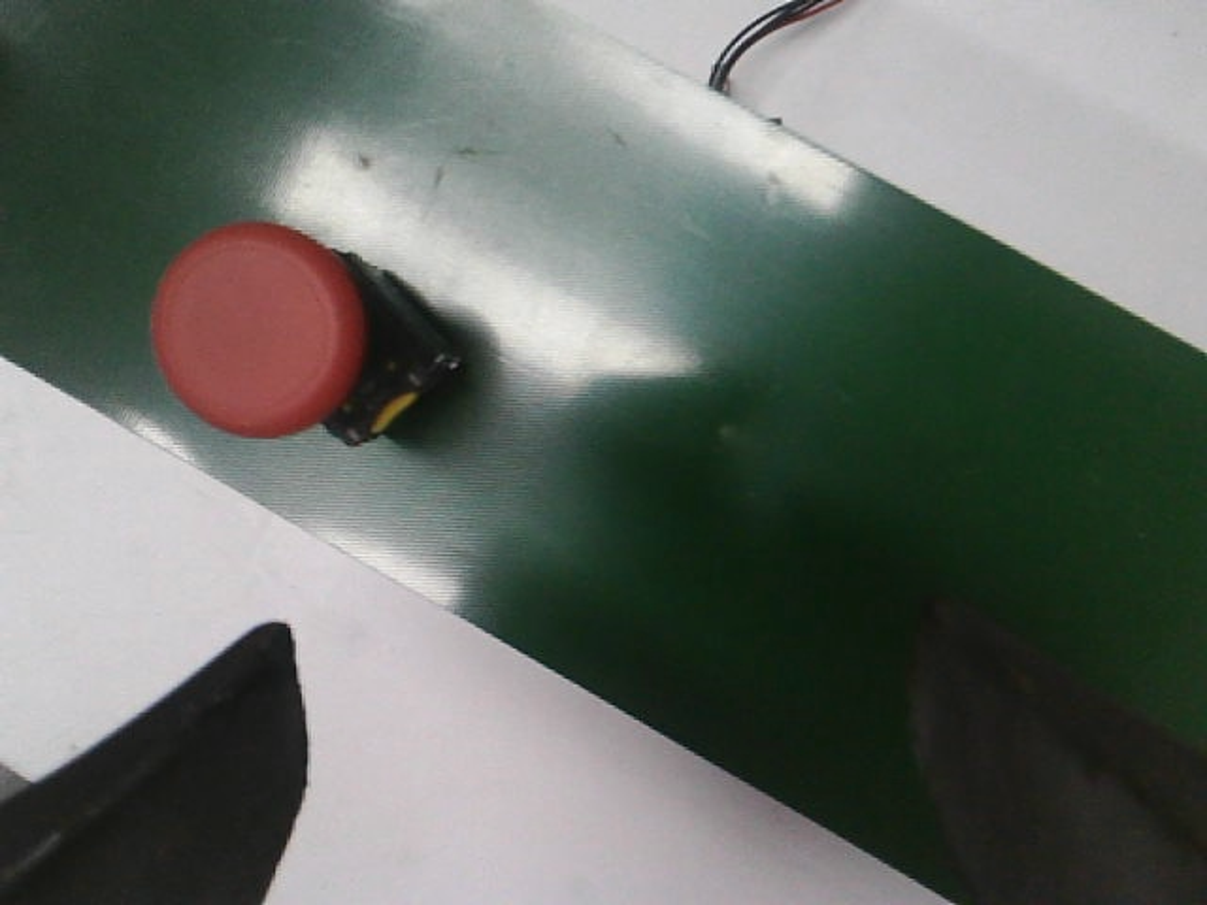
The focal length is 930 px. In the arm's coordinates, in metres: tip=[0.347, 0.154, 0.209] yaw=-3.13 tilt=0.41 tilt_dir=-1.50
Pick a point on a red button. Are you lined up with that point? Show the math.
Red button: at (257, 315)
Going straight down, the gripper lands at: (628, 580)
Gap right in the image: about -0.064 m
Gap up in the image: about 0.056 m
Image right, in the arm's axes = (cos(yaw), sin(yaw)) = (cos(-3.13), sin(-3.13)) = (-1.000, -0.012)
Image up, in the arm's axes = (-sin(yaw), cos(yaw)) = (0.012, -1.000)
Move = gap right * image right + gap up * image up = -0.064 * (-1.000, -0.012) + 0.056 * (0.012, -1.000) = (0.065, -0.055) m
Goal = tip + move = (0.347, 0.154) + (0.065, -0.055) = (0.412, 0.099) m
Length of the move = sqrt(0.065^2 + (-0.055)^2) = 0.085 m
Lined up (within 0.02 m)? 0.085 >= 0.02, so no
